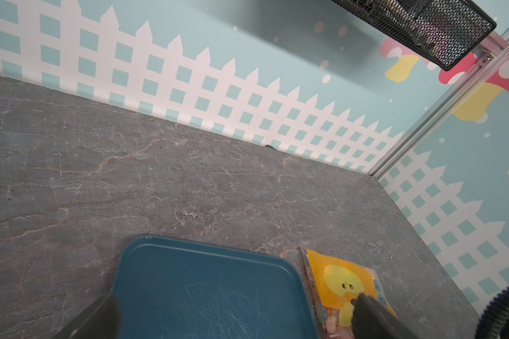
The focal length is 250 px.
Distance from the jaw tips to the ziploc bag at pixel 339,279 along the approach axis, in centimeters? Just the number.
23.5

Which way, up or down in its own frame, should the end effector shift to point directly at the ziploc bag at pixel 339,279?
down

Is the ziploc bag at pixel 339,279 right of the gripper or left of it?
right

